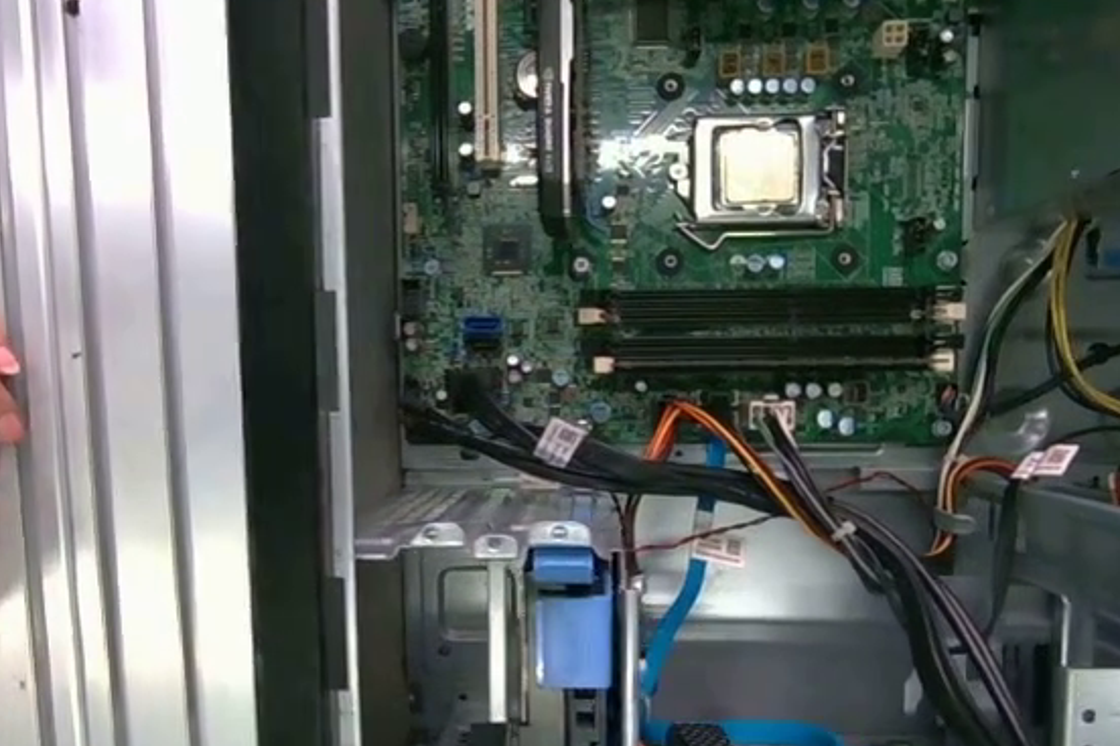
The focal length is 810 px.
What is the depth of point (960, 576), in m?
0.32
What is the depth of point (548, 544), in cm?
22.5
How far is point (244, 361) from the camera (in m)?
0.21
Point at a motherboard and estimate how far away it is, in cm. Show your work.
Location: (686, 165)
Endpoints: (402, 199), (962, 199)
Size in pixels = 962 - 402 = 560 px
True size ~ 24.4 cm
Distance from the camera = focal length * true size / size in pixels = 810 * 24.4 / 560 = 35.3 cm
